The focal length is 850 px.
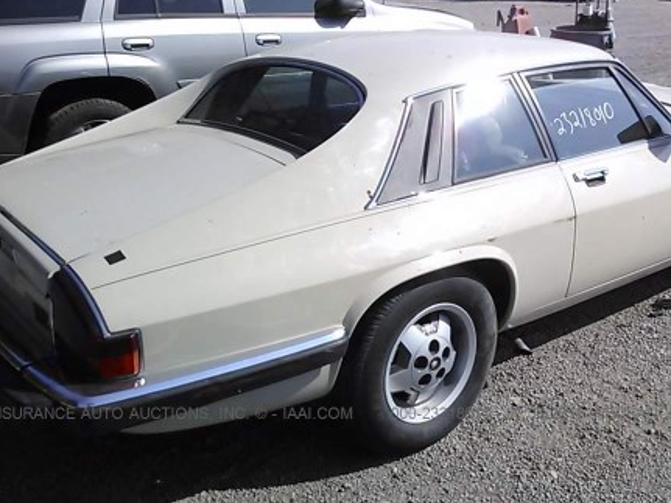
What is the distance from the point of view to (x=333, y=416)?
3.13 metres

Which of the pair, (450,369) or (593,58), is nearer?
(450,369)

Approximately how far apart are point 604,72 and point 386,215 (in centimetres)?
170

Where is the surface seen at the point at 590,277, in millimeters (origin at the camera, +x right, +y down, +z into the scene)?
(1150, 120, 3768)

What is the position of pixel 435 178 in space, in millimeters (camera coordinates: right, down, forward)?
(382, -280, 3220)

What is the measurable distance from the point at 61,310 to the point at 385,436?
1248 mm

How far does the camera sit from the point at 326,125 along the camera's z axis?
11.1ft

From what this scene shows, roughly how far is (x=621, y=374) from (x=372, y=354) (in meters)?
1.45

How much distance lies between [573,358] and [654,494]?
1.03m

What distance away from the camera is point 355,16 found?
6.50m

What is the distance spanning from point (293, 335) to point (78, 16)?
3694 millimetres

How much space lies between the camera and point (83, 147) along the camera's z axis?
154 inches

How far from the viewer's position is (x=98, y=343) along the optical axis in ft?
8.33

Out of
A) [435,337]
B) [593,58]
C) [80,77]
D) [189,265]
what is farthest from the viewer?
[80,77]

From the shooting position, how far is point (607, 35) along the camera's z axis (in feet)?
36.2

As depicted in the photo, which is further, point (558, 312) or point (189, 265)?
point (558, 312)

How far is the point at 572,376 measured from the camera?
3823 millimetres

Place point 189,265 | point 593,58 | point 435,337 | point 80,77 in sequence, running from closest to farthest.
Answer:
point 189,265
point 435,337
point 593,58
point 80,77

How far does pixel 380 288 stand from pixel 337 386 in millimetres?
399

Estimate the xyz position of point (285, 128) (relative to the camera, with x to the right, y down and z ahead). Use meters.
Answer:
(-0.21, -0.51, 3.55)

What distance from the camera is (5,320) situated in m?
3.07

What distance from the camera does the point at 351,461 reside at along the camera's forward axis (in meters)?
3.24
